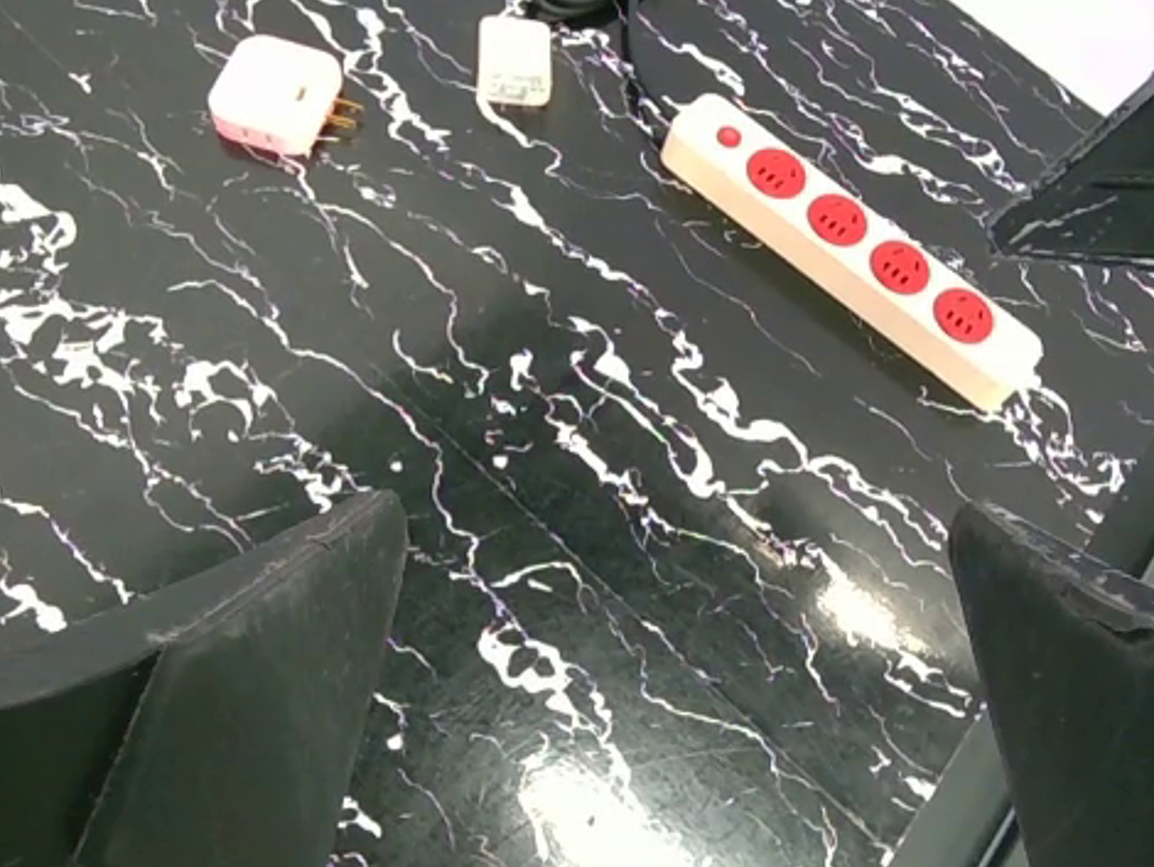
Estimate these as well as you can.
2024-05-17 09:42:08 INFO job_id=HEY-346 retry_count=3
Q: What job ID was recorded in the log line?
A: The job ID recorded is HEY-346.
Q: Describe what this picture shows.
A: Dark gripper fingers reach over a black surface with white marble veining, where a white power strip with red sockets and two small white plug-in devices are lying.
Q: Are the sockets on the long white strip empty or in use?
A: Empty
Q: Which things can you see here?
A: I can see a power strip, a white plug adapter with metal prongs, a small white rectangular device, a black cable and dark gripper fingers.
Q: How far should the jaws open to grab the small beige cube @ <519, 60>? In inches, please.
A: about 1.7 inches
